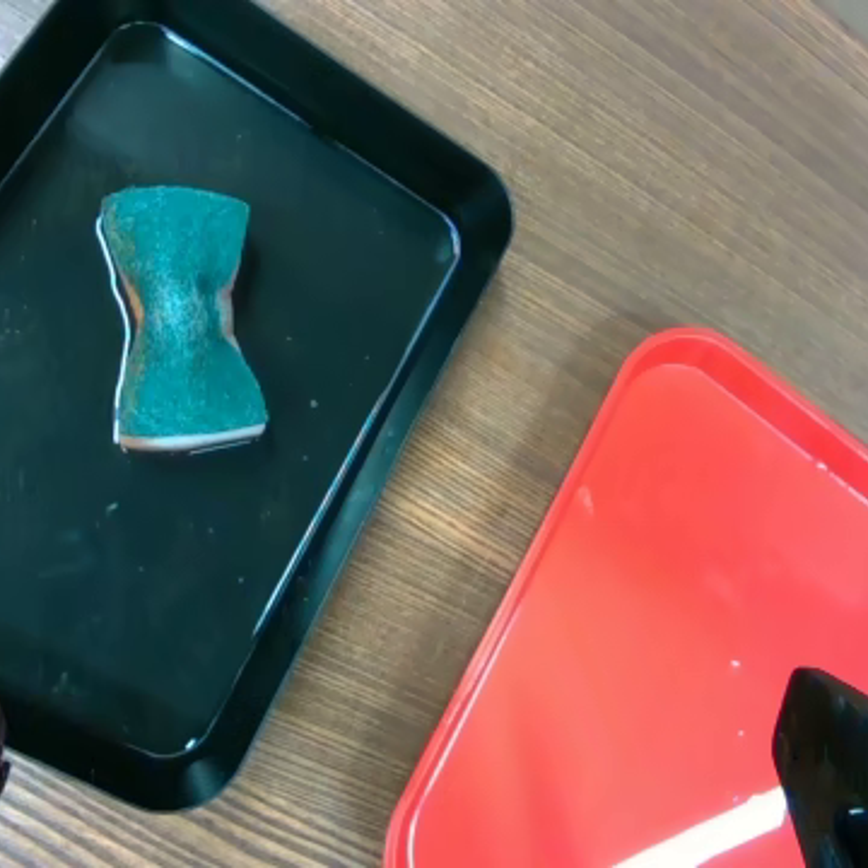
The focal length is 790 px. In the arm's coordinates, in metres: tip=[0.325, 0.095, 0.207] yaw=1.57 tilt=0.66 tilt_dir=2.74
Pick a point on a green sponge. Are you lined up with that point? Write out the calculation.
Green sponge: pixel (186, 319)
Spot straight below the gripper: (217, 599)
Offset right in the picture ≈ -0.018 m
Offset up in the picture ≈ 0.100 m
Picture right, in the arm's axes = (cos(yaw), sin(yaw)) = (cos(1.57), sin(1.57)) = (0.001, 1.000)
Picture up, in the arm's axes = (-sin(yaw), cos(yaw)) = (-1.000, 0.001)
Move = offset right * picture right + offset up * picture up = -0.018 * (0.001, 1.000) + 0.100 * (-1.000, 0.001) = (-0.100, -0.018) m
New position = tip + move = (0.325, 0.095) + (-0.100, -0.018) = (0.225, 0.077) m
Distance to move = sqrt((-0.100)^2 + (-0.018)^2) = 0.102 m
Lined up (within 0.02 m)? 0.102 >= 0.02, so no
